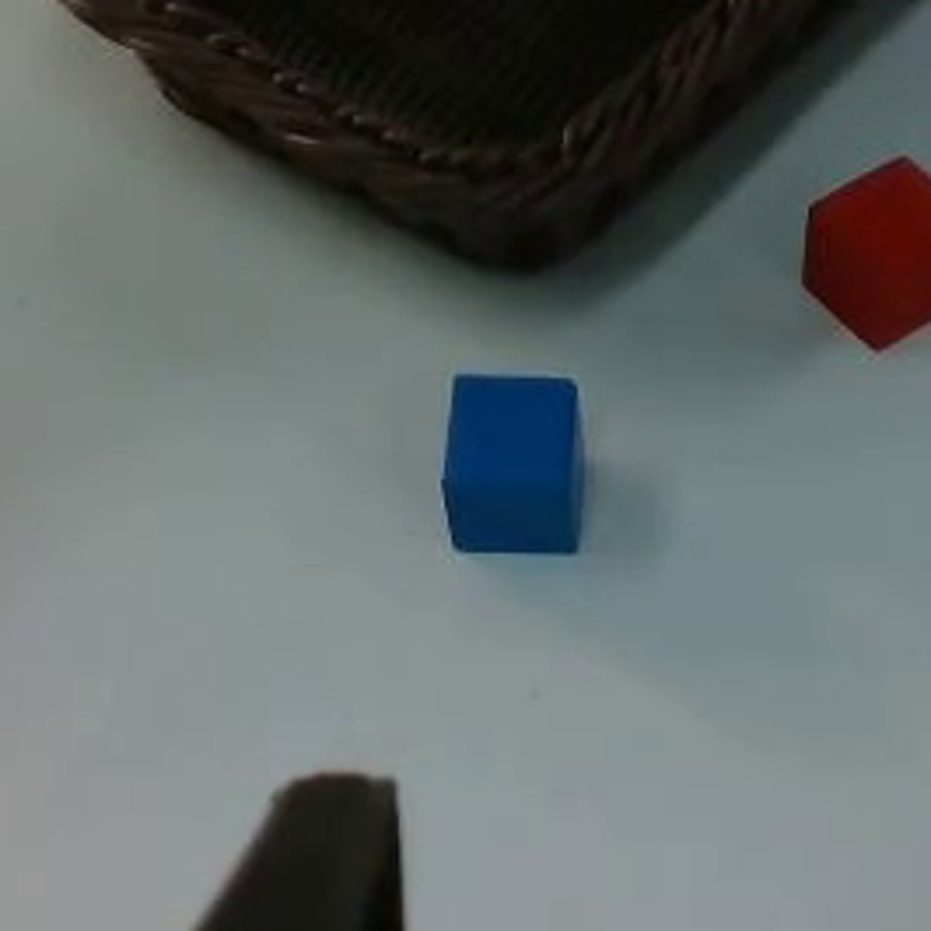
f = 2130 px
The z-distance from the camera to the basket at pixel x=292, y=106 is 49 cm.
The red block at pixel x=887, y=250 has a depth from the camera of 50 cm.
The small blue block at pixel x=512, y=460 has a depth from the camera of 46 cm.
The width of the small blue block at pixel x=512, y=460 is 3 cm.
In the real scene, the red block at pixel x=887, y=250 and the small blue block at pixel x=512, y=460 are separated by 11 cm, point to point.
